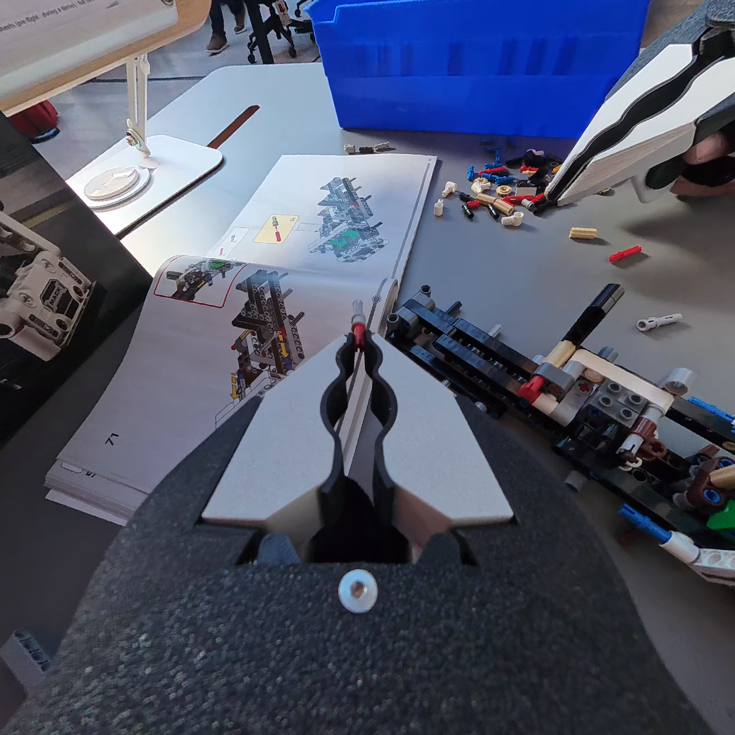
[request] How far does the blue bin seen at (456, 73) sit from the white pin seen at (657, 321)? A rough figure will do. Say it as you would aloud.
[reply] twenty-nine centimetres
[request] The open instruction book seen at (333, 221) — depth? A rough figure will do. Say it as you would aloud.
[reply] twenty-nine centimetres
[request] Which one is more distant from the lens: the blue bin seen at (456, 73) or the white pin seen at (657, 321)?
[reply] the blue bin
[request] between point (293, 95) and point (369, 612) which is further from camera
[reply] point (293, 95)
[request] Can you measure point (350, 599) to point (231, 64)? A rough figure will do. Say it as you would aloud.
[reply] four hundred twenty centimetres
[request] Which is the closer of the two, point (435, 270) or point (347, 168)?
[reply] point (435, 270)
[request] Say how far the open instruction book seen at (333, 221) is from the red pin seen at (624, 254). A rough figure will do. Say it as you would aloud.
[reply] twenty-three centimetres
